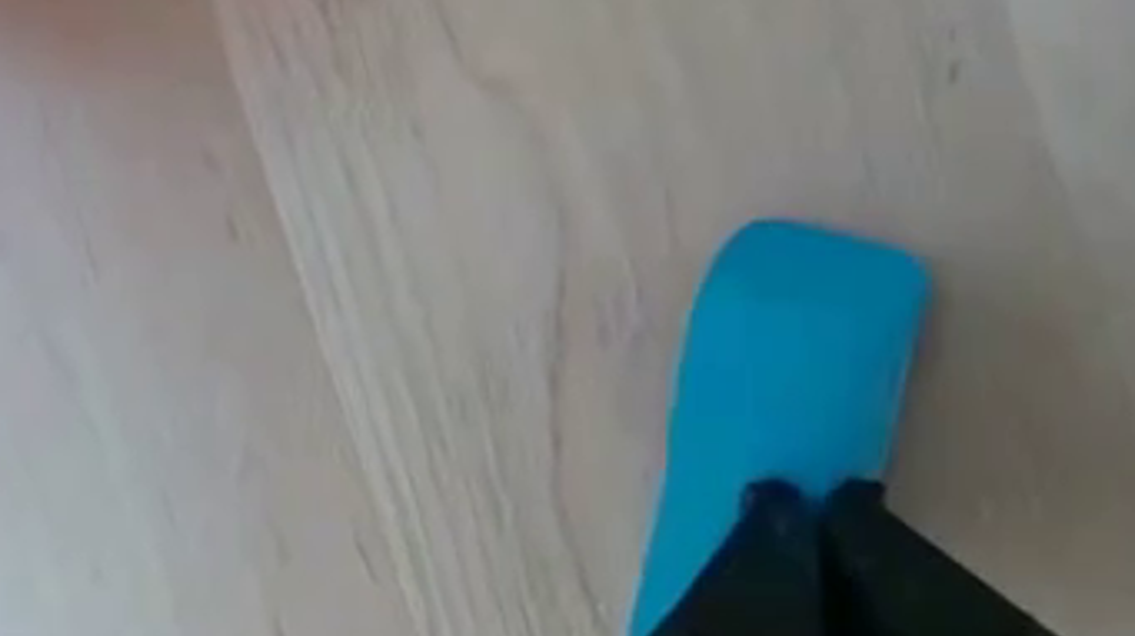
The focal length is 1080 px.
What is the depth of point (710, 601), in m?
0.08
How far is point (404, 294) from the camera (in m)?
0.11
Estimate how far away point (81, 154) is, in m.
0.13
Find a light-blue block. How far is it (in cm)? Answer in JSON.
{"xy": [813, 294], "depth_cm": 9.3}
